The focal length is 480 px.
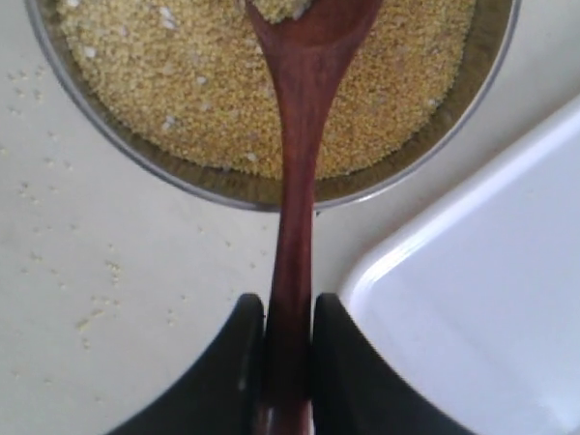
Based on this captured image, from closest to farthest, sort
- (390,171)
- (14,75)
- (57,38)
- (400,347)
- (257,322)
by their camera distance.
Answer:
(257,322), (57,38), (390,171), (14,75), (400,347)

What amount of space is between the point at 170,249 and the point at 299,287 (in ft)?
0.370

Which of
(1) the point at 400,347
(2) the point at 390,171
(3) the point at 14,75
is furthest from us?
(1) the point at 400,347

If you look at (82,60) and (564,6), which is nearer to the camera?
(82,60)

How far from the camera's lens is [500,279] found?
24.2 centimetres

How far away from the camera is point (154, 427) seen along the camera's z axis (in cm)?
6.5

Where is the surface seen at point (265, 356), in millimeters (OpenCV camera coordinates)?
(-5, 30, 104)

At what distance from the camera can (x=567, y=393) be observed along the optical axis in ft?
0.884

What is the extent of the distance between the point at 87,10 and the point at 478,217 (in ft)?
0.612

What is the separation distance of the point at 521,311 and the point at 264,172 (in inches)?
6.65

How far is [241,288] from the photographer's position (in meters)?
0.217

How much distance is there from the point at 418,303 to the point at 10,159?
18.9 centimetres

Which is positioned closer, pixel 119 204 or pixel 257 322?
pixel 257 322

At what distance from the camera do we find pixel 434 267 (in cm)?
23.3

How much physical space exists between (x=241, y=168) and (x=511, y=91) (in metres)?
0.140

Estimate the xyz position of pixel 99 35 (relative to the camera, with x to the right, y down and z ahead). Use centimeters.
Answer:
(-5.4, -5.2, 13.5)

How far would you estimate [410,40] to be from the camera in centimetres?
15.5

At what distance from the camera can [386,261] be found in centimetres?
22.2

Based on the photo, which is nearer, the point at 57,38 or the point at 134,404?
the point at 57,38

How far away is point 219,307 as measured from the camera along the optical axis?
0.217 meters

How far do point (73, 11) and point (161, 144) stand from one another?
4.3 centimetres

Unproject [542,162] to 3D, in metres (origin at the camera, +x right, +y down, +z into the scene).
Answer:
(0.122, -0.026, 0.230)

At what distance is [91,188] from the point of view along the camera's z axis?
0.194m
